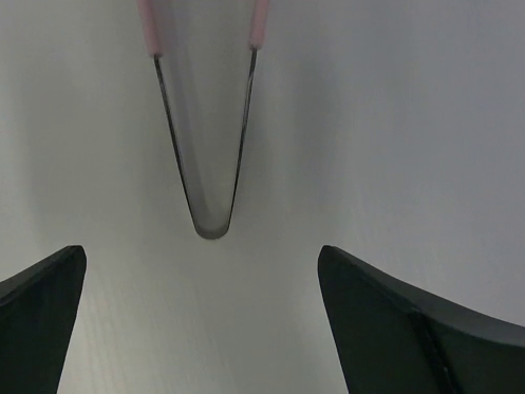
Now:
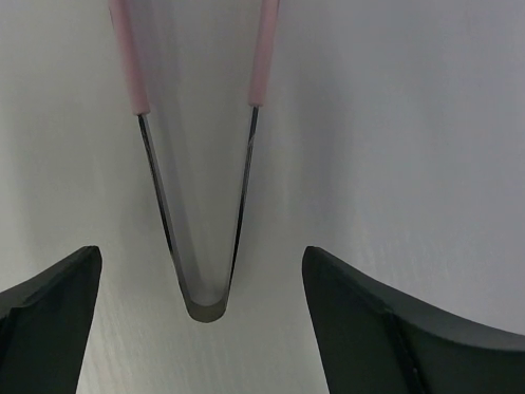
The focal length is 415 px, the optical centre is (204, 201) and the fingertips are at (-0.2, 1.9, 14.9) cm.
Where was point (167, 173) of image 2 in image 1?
[178, 112]
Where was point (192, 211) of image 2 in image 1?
[199, 146]
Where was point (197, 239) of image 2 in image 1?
[203, 170]
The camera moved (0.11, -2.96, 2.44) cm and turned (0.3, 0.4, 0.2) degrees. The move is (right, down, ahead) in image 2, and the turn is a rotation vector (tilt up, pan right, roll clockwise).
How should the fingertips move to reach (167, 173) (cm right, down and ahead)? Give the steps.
In image 1: (178, 112)
Lens distortion: small
Corrected for the turn = (178, 112) rotated by (-0.3, -0.4, -0.2) degrees = (175, 114)
Shift in y = 114 - 173 = -59 px
Pixels from centre = 114 - 201 = -87 px
Depth = (focal length * move down - pixels from centre * move ahead) / shift = (415 * (-2.96) - (-87) * 2.44) / (-59) = (-1228.4 - (-212.28)) / (-59) = -1016.12 / (-59) = 17.2 cm
Right of the camera = (x - centre x) * depth / focal length = (167 - 204) * 17.2 / 415 = -1.5 cm
Down from the camera = (y - centre y) * depth / focal length = (173 - 201) * 17.2 / 415 = -1.2 cm
From the fingertips = (right, down, depth) - fingertips = (-1.5, -1.2, 17.2) - (-0.2, 1.9, 14.9) = (-1.3, -3.1, 2.3) cm
Between the fingers? no
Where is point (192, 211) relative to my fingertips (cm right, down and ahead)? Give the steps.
In image 1: (199, 146)
Lens distortion: small
Corrected for the turn = (199, 146) rotated by (-0.3, -0.4, -0.2) degrees = (196, 148)
Shift in y = 148 - 211 = -63 px
Pixels from centre = 148 - 201 = -53 px
Depth = (focal length * move down - pixels from centre * move ahead) / shift = (415 * (-2.96) - (-53) * 2.44) / (-63) = (-1228.4 - (-129.32)) / (-63) = -1099.08 / (-63) = 17.4 cm
Right of the camera = (x - centre x) * depth / focal length = (192 - 204) * 17.4 / 415 = -0.5 cm
Down from the camera = (y - centre y) * depth / focal length = (211 - 201) * 17.4 / 415 = 0.4 cm
From the fingertips = (right, down, depth) - fingertips = (-0.5, 0.4, 17.4) - (-0.2, 1.9, 14.9) = (-0.3, -1.5, 2.5) cm
Between the fingers? no
